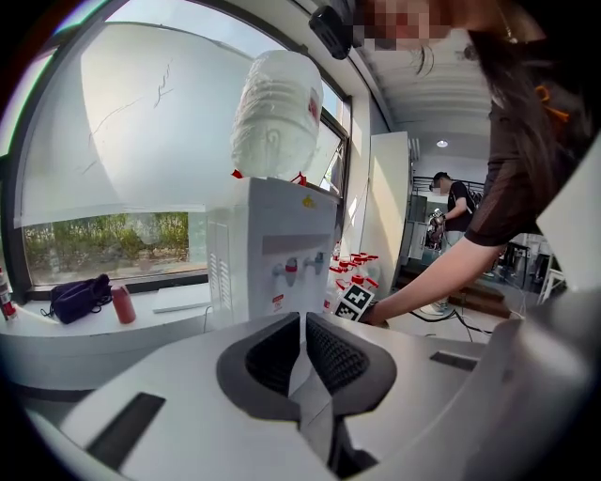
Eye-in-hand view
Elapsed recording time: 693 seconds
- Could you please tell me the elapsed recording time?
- 693 seconds
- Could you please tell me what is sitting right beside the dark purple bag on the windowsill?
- A reddish bottle
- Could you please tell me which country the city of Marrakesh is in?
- Morocco
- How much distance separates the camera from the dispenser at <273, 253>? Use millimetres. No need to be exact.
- 267 millimetres.
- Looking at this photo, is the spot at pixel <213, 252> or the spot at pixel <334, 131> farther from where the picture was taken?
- The spot at pixel <334, 131>.
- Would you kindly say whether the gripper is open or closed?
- Closed, or nearly so
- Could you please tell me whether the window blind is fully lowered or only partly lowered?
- Partly lowered
